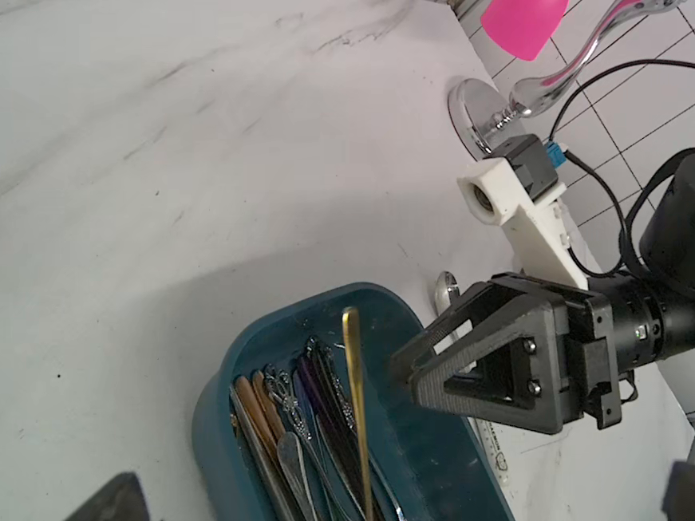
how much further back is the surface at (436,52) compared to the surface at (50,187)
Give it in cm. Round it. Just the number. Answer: 40
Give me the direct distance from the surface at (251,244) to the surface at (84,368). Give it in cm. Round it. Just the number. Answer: 14
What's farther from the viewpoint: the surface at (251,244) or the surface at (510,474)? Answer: surface at (510,474)
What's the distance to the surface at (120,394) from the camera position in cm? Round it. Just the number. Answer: 32
